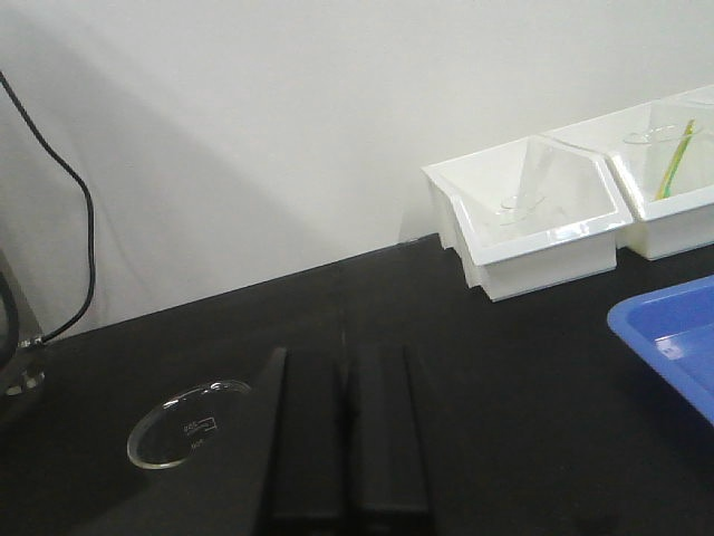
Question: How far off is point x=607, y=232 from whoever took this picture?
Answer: Approximately 53 cm.

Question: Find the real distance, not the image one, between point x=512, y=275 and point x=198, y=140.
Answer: About 47 cm.

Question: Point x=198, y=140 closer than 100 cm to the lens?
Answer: Yep.

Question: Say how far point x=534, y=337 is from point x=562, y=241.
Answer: I get 10 cm.

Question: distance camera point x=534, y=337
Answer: Maybe 49 cm.

